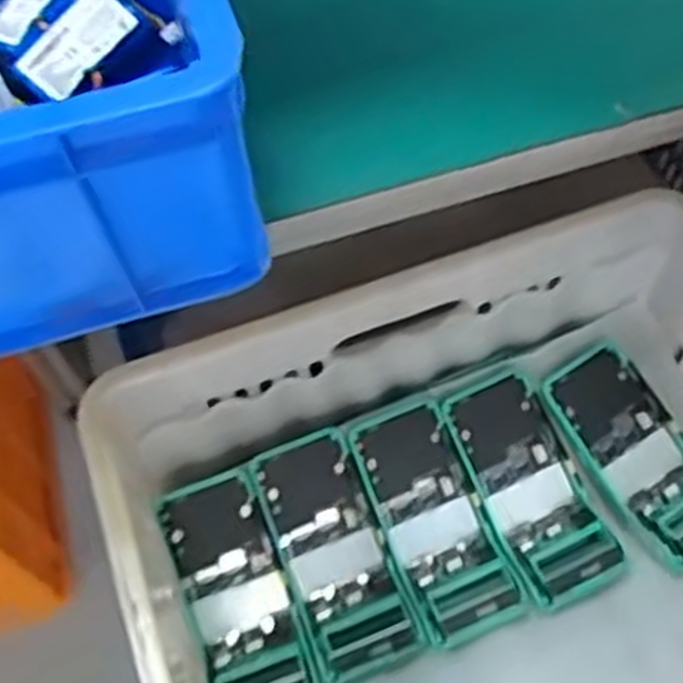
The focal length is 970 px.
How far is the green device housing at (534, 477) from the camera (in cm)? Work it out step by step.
Opposite edges: (471, 387), (590, 594)
Physical span ≈ 18.1 cm
Span in pixels = √((590 - 471)² + (594 - 387)²) = 239 px
Depth = focal length · physical span / span in pixels = 970 · 18.1 / 239 = 73.5 cm
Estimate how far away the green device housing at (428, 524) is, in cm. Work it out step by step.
Opposite edges: (380, 413), (485, 632)
Physical span ≈ 18.2 cm
Span in pixels = √((485 - 380)² + (632 - 413)²) = 243 px
Depth = focal length · physical span / span in pixels = 970 · 18.2 / 243 = 72.7 cm
